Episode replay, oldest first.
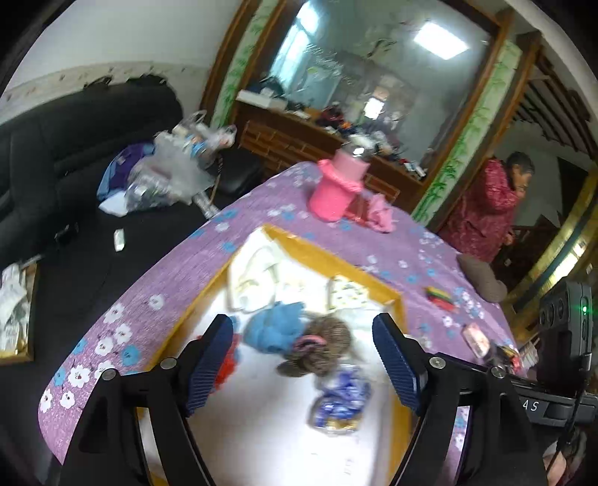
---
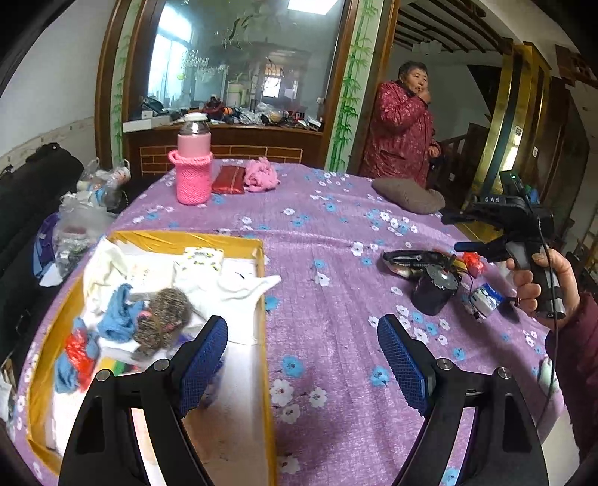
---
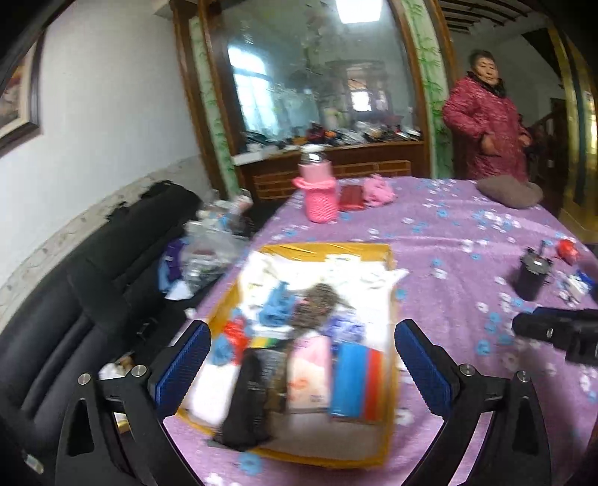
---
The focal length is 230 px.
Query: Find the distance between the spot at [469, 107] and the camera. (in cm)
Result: The photo places the spot at [469, 107] at a depth of 75.2 cm.
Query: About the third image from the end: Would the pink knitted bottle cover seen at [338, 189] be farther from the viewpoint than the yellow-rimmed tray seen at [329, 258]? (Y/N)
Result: Y
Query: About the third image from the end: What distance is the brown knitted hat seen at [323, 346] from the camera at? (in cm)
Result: Seen from the camera, the brown knitted hat seen at [323, 346] lies at a depth of 20.4 cm.
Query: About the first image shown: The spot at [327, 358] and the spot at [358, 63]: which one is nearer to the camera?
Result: In the depth comparison of the spot at [327, 358] and the spot at [358, 63], the closer one is the spot at [327, 358].
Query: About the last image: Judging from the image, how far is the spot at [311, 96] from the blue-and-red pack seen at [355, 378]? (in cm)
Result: The direct distance between the spot at [311, 96] and the blue-and-red pack seen at [355, 378] works out to 150.6 cm.
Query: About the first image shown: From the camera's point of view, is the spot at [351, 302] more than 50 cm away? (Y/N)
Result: N
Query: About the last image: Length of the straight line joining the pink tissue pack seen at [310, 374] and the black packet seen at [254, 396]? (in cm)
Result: The distance from the pink tissue pack seen at [310, 374] to the black packet seen at [254, 396] is 6.0 cm.
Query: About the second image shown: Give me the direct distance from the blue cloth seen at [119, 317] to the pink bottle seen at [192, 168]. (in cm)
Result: Measured point to point, the blue cloth seen at [119, 317] and the pink bottle seen at [192, 168] are 31.2 cm apart.
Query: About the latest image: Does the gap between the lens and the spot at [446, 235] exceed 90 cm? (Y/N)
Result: N
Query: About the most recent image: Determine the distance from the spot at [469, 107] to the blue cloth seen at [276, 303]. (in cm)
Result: The distance of the spot at [469, 107] from the blue cloth seen at [276, 303] is about 127.7 cm.
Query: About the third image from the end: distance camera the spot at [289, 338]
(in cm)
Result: The depth at the spot at [289, 338] is 20.4 cm.
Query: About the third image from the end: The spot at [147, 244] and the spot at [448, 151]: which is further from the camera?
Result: For the spot at [147, 244] versus the spot at [448, 151], the deeper object is the spot at [448, 151].
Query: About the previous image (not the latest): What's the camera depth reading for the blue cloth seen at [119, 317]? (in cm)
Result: The z-distance from the camera to the blue cloth seen at [119, 317] is 16.5 cm.
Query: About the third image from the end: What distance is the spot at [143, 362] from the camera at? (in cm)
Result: As far as I can tell, the spot at [143, 362] is 15.0 cm from the camera.
